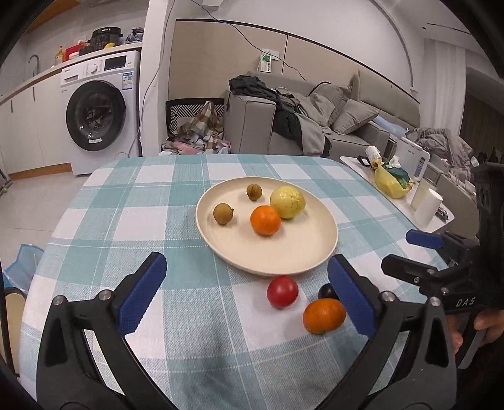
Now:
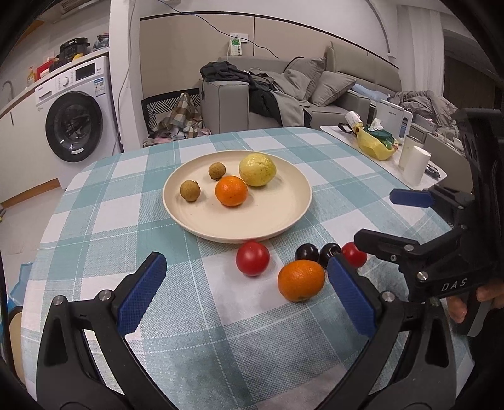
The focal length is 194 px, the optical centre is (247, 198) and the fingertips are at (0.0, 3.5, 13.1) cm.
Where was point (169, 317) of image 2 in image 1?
[197, 340]
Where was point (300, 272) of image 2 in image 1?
[328, 310]
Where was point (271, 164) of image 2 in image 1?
[302, 198]
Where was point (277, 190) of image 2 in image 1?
[305, 224]
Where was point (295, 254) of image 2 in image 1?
[320, 291]
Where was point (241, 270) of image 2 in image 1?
[270, 302]
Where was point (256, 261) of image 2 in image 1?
[286, 296]
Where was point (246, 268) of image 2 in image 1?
[276, 301]
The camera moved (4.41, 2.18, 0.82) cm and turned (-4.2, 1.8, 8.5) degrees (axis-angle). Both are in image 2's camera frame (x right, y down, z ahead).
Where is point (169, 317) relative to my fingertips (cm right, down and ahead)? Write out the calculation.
Same point in image 1: (197, 340)
Lens distortion: too large to triangulate
Estimated depth ≈ 16.2 cm
Right of the camera ≈ -8.1 cm
Down from the camera ≈ 12.4 cm
Offset = (right, down, depth) − fingertips = (-8.1, 12.4, 16.2) − (0.0, 3.5, 13.1) = (-8.1, 8.9, 3.1) cm
Between the fingers? no
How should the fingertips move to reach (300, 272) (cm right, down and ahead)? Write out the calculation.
Same point in image 1: (328, 310)
Lens distortion: too large to triangulate
Estimated depth ≈ 16.7 cm
Right of the camera ≈ 5.0 cm
Down from the camera ≈ 6.9 cm
Offset = (right, down, depth) − fingertips = (5.0, 6.9, 16.7) − (0.0, 3.5, 13.1) = (5.0, 3.4, 3.6) cm
Between the fingers? no
